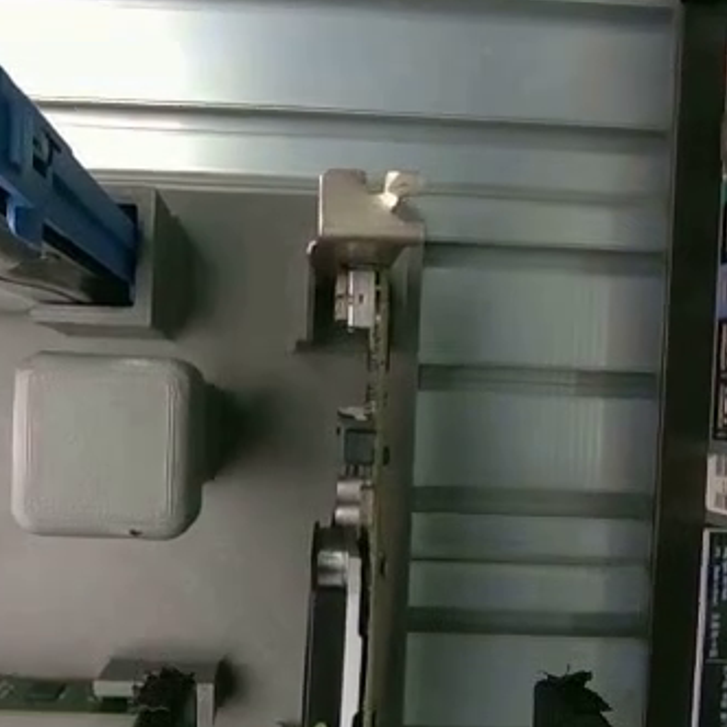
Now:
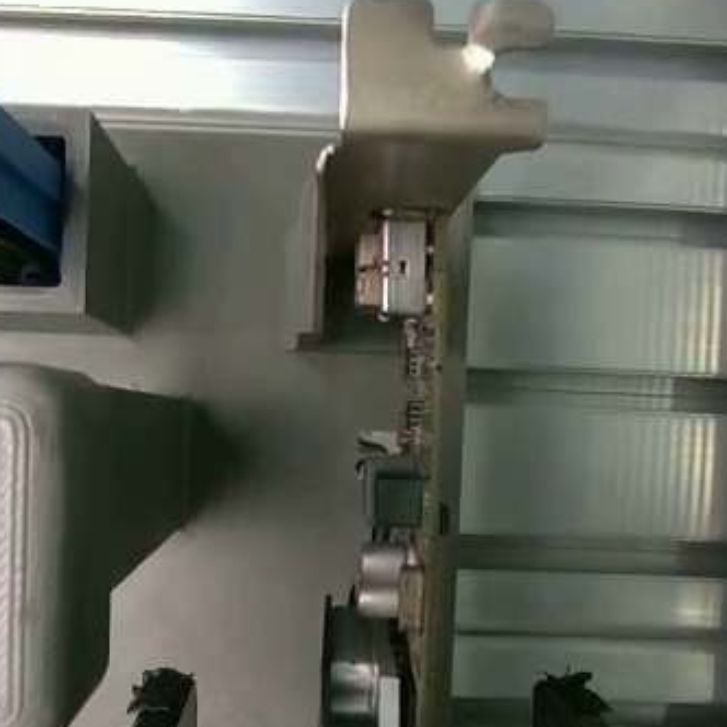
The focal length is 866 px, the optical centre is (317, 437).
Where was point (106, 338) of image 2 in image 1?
[155, 341]
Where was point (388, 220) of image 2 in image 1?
[352, 269]
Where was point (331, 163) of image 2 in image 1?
[316, 249]
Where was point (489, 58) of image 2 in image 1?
[395, 199]
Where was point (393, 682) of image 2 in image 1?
[356, 561]
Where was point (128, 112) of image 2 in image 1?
[170, 175]
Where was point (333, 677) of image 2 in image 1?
[318, 565]
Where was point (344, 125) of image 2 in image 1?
[321, 230]
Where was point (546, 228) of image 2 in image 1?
[477, 261]
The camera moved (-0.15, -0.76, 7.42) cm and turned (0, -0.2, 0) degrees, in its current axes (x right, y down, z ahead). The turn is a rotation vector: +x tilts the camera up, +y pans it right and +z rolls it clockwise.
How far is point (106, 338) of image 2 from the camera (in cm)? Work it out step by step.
Same point in image 1: (155, 341)
Lens distortion: small
Corrected for the turn = (155, 341) rotated by (0, 0.2, 0) degrees = (158, 341)
Shift in x = 158 - 106 = 52 px
Pixels from centre = 158 - 317 = -159 px
Depth = (focal length · move right - pixels from centre · move ahead) / shift = (866 · (-0.15) - (-159) · 7.42) / 52 = (-129.9 - (-1179.78)) / 52 = 1049.88 / 52 = 20.2 cm
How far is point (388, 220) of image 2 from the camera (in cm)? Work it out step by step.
Same point in image 1: (352, 269)
Lens distortion: small
Corrected for the turn = (352, 269) rotated by (0, 0.2, 0) degrees = (355, 269)
Shift in y = 269 - 220 = 49 px
Pixels from centre = 269 - 437 = -168 px
Depth = (focal length · move down - pixels from centre · move ahead) / shift = (866 · (-0.76) - (-168) · 7.42) / 49 = (-658.16 - (-1246.56)) / 49 = 588.4 / 49 = 12.0 cm
